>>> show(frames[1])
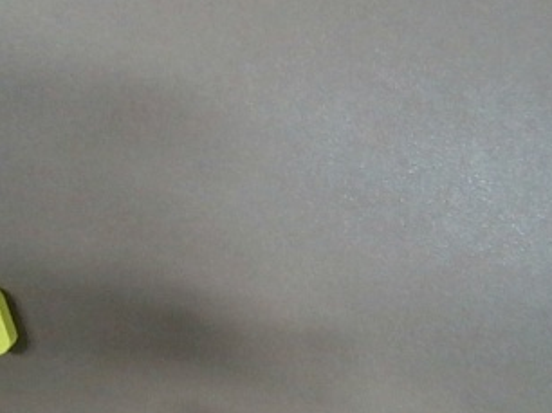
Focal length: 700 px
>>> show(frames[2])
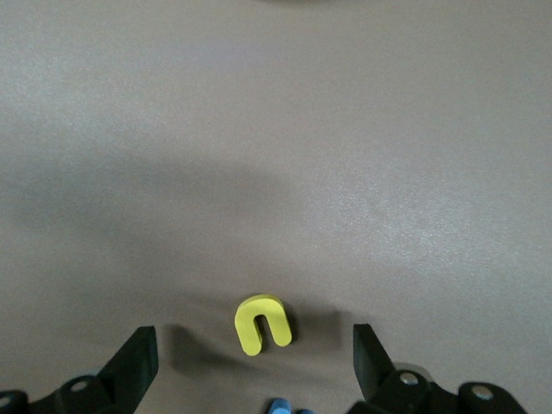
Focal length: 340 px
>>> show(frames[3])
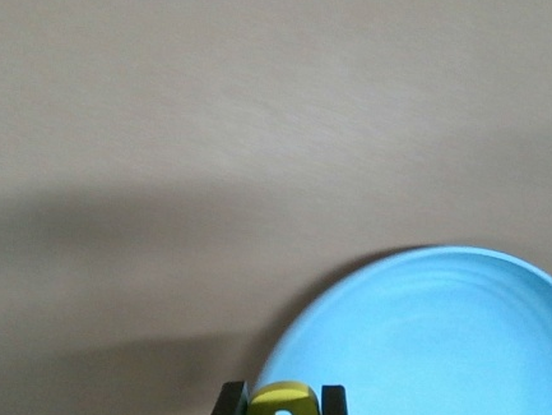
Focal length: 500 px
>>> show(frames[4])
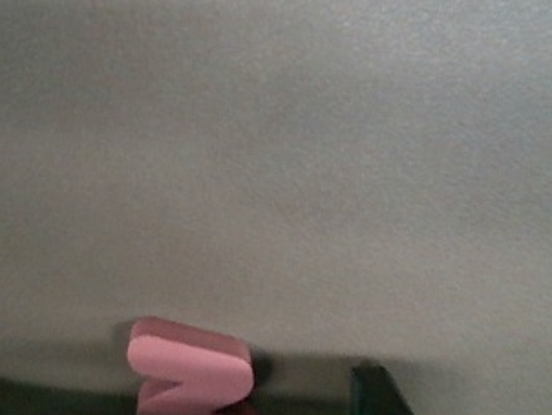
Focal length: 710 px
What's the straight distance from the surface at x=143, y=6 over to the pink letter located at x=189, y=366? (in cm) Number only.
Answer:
7.0
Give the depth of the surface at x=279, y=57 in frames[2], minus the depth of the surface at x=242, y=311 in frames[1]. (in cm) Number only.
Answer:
-6.8
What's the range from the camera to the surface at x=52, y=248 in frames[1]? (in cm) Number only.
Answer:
21.7
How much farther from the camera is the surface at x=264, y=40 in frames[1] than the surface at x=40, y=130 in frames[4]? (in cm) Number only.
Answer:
8.6
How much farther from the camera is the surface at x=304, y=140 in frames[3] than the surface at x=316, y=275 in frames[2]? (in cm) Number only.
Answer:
8.5
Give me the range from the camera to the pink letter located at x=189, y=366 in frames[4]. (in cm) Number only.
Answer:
14.3
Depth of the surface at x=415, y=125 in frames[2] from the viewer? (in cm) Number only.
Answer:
15.8
